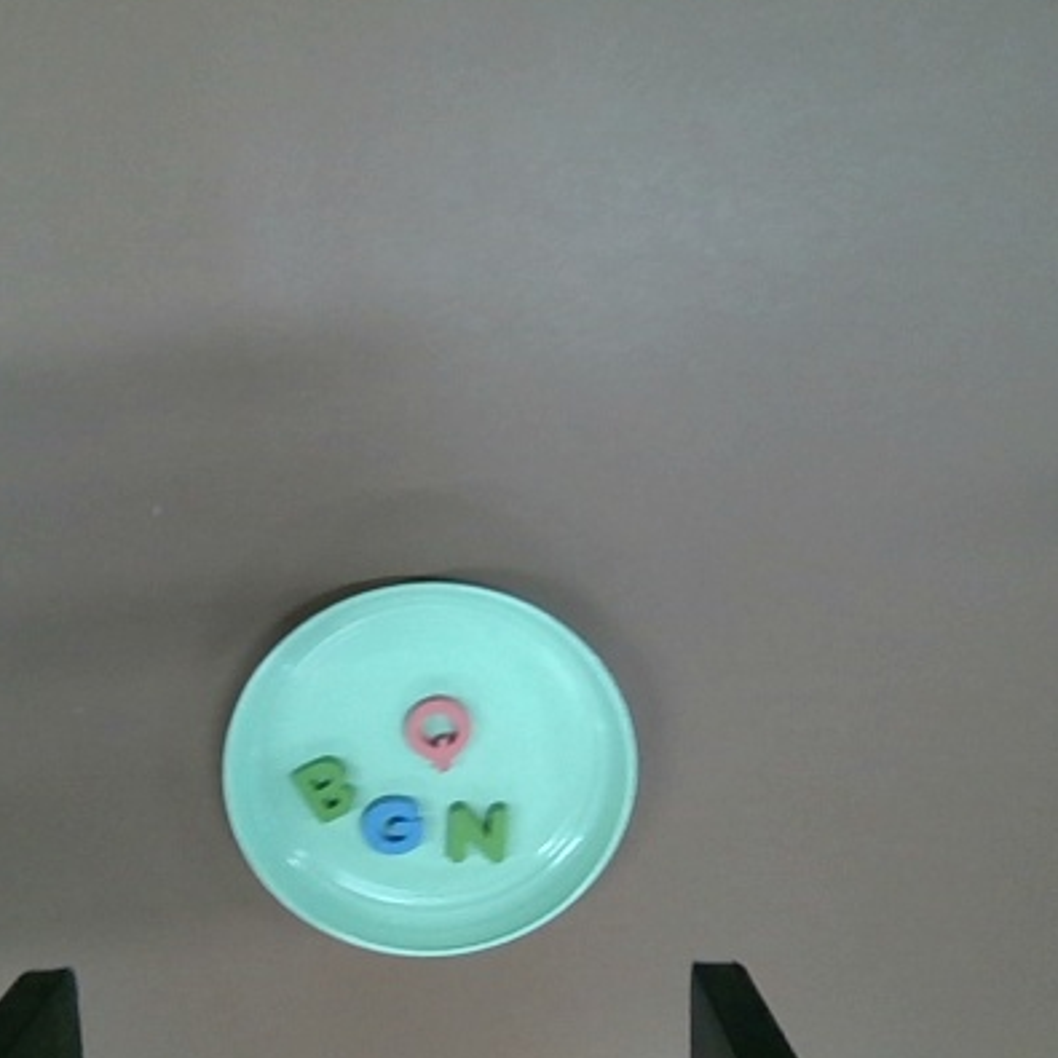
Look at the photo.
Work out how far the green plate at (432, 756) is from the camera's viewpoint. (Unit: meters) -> I'd say 0.518 meters.
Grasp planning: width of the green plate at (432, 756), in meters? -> 0.199 meters wide.
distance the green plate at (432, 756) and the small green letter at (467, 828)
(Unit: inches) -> About 1.8 inches.
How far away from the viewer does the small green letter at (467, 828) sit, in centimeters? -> Maybe 53.0 centimeters.
